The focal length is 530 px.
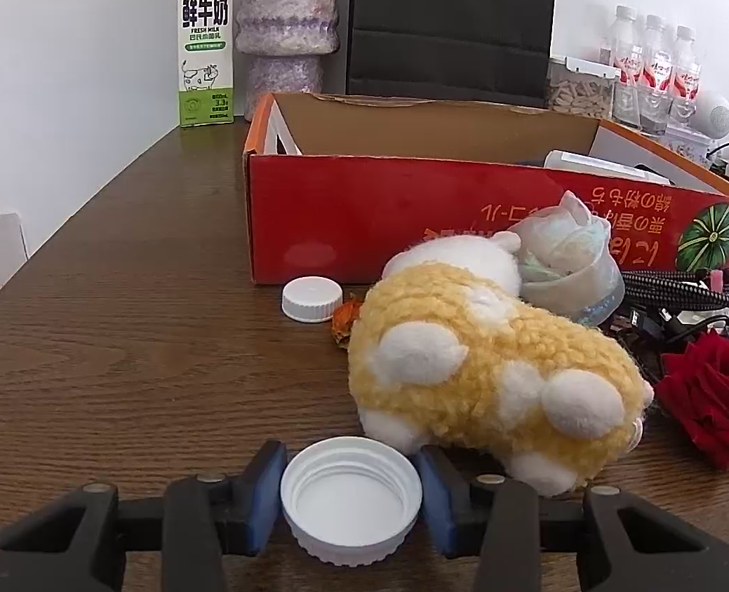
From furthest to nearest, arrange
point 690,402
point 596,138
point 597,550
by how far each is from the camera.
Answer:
point 596,138
point 690,402
point 597,550

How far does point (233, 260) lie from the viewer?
0.982ft

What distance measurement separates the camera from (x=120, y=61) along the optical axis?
669mm

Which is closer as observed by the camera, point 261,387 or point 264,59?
point 261,387

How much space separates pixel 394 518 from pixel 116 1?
0.79 meters

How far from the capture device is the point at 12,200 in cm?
75.6

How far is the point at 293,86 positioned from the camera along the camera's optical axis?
61.5 centimetres

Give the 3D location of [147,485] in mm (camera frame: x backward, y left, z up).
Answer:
(-155, 72, -62)

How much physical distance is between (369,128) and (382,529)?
38.3cm

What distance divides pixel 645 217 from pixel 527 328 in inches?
6.90

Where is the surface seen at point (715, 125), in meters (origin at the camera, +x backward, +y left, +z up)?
(-0.684, -0.571, 0.286)

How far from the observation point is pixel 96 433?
0.17m

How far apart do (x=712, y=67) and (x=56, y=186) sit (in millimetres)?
1132

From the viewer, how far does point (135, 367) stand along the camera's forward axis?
0.21 m

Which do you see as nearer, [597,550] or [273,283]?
[597,550]

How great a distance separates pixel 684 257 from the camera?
0.29m

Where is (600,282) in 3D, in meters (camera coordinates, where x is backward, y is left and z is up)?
(-0.221, -0.107, 0.007)

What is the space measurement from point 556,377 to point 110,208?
0.35m

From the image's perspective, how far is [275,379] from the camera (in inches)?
8.23

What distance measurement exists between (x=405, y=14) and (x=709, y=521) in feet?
1.99

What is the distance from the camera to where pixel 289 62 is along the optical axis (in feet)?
1.96

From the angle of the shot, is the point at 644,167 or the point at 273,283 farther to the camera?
the point at 644,167

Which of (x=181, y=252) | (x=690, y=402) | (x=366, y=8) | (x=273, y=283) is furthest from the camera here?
(x=366, y=8)
